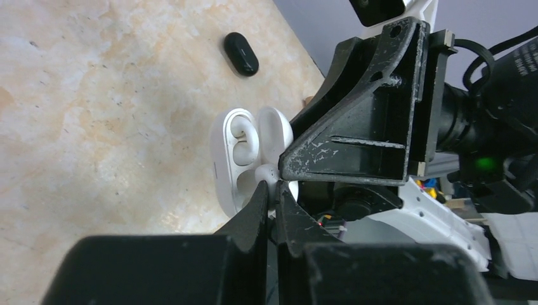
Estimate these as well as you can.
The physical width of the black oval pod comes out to 36 millimeters.
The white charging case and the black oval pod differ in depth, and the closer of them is the white charging case.
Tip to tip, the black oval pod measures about 66 millimeters.
